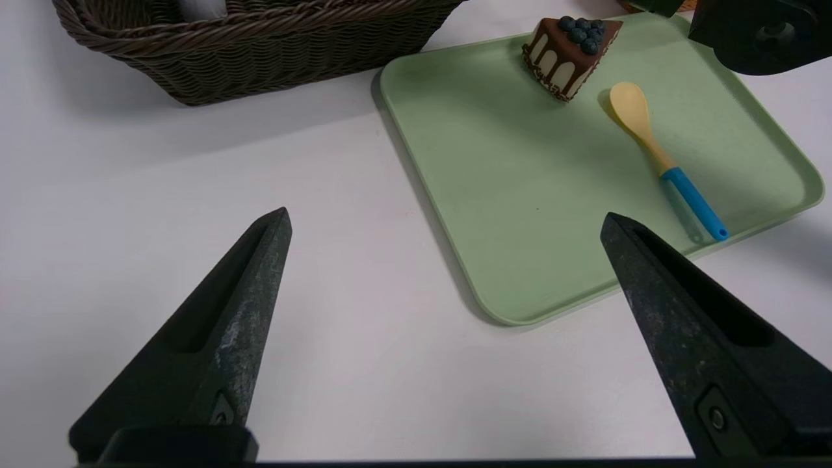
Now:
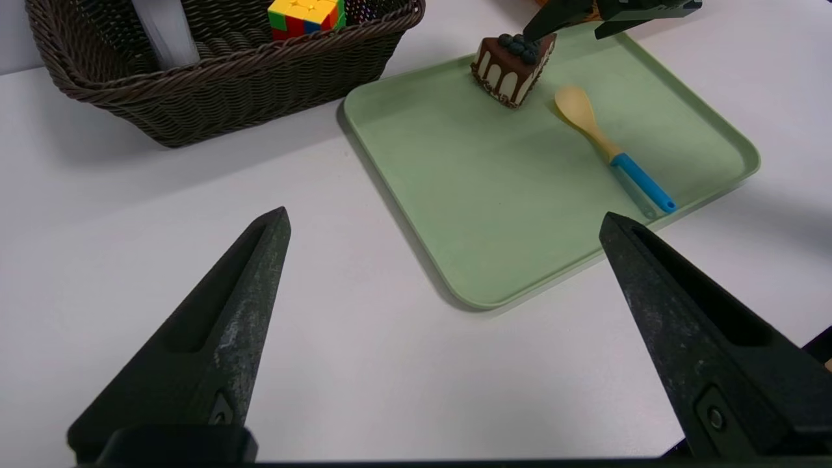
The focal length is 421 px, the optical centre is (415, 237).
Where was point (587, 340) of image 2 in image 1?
[616, 370]
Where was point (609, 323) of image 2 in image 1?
[640, 354]
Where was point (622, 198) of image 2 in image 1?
[669, 217]
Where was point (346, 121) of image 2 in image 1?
[380, 96]
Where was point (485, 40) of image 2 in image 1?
[544, 21]
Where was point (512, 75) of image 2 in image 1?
[569, 65]
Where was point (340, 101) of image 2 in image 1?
[377, 72]
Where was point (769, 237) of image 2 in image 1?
[823, 278]
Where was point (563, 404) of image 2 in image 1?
[583, 437]
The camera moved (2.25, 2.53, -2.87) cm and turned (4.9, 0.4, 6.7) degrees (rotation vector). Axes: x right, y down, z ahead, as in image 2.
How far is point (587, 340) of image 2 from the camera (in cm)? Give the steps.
Match in image 1: (616, 370)
Lens distortion: small
Corrected for the turn = (616, 370) rotated by (-4.9, -0.4, -6.7) degrees = (635, 385)
Disparity in x = 635 - 587 = 48 px
Pixels from centre = 635 - 415 = 220 px
Depth = (focal length * move right - pixels from centre * move ahead) / disparity = (421 * 2.25 - 220 * (-2.87)) / 48 = (947.25 - (-631.4)) / 48 = 1578.65 / 48 = 32.9 cm
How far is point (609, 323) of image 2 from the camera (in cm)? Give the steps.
Match in image 1: (640, 354)
Lens distortion: small
Corrected for the turn = (640, 354) rotated by (-4.9, -0.4, -6.7) degrees = (656, 365)
Disparity in x = 656 - 609 = 47 px
Pixels from centre = 656 - 415 = 241 px
Depth = (focal length * move right - pixels from centre * move ahead) / disparity = (421 * 2.25 - 241 * (-2.87)) / 47 = (947.25 - (-691.67)) / 47 = 1638.92 / 47 = 34.9 cm
